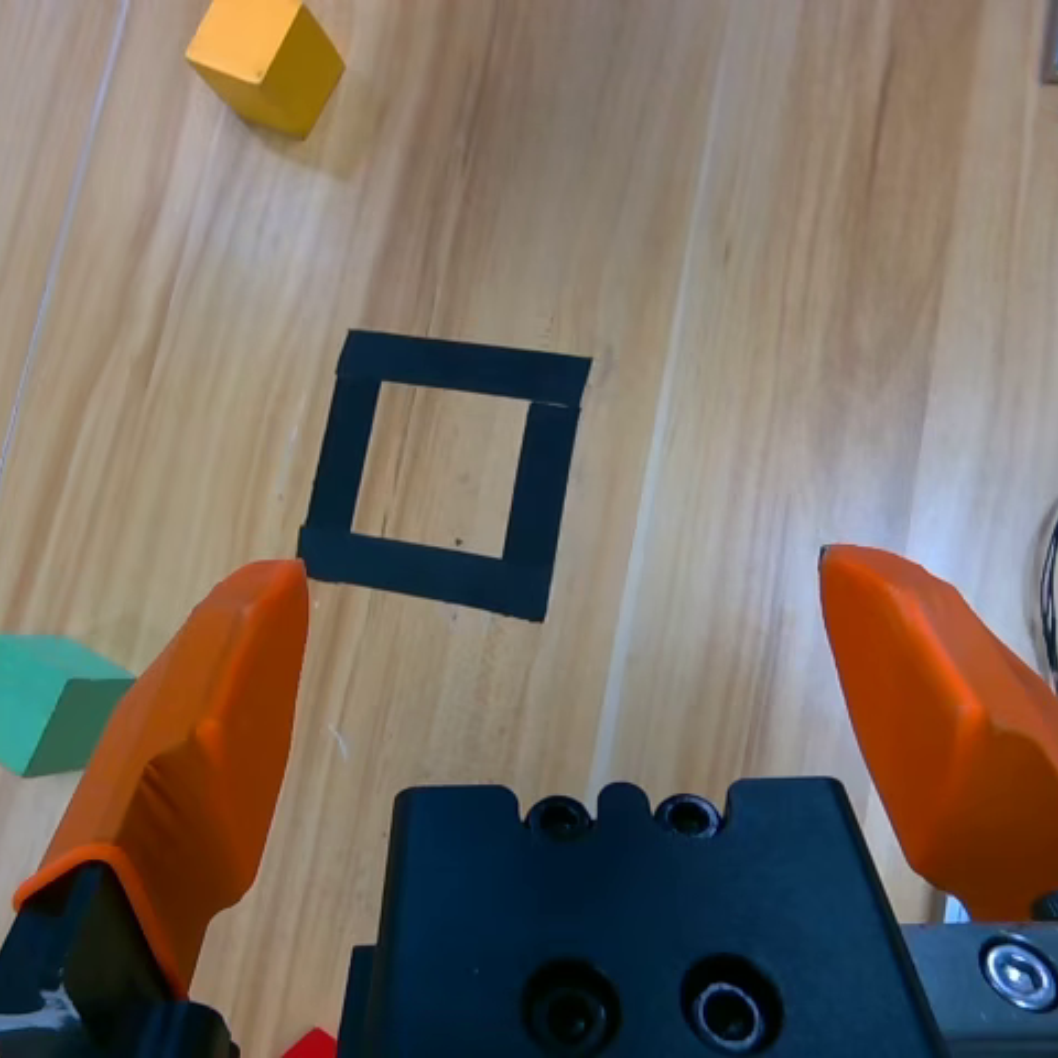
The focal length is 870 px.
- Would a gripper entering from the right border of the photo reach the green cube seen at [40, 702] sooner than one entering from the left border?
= no
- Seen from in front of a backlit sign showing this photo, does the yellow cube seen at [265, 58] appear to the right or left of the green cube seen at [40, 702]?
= right
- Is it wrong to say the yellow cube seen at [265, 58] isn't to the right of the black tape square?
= no
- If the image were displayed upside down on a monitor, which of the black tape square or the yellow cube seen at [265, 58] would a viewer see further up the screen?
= the black tape square
